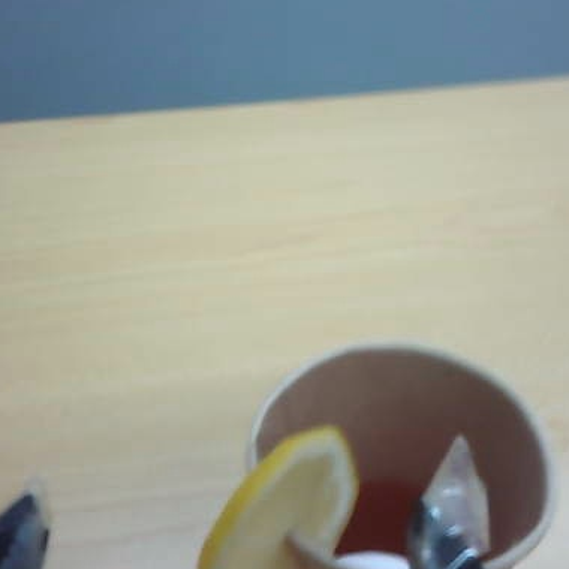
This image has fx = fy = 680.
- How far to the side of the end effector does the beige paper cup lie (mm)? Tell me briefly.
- 42 millimetres right, roughly.
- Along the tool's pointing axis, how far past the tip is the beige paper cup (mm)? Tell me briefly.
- The beige paper cup: 93 millimetres.
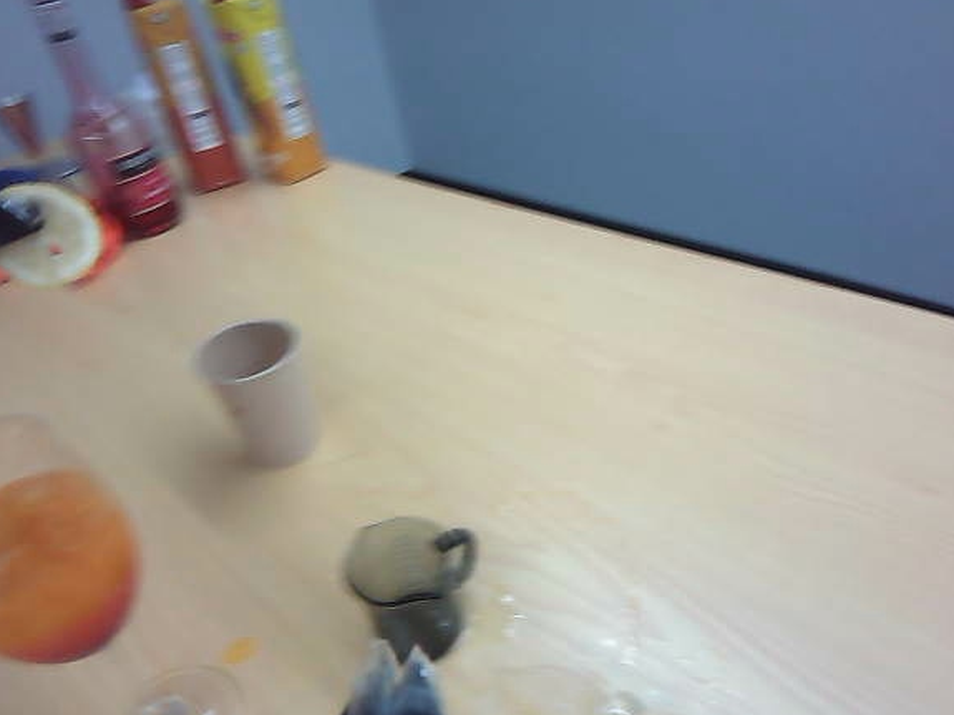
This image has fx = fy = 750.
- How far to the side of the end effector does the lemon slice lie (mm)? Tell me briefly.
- 186 millimetres left, roughly.
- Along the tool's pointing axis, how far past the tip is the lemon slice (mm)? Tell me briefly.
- The lemon slice: 259 millimetres.
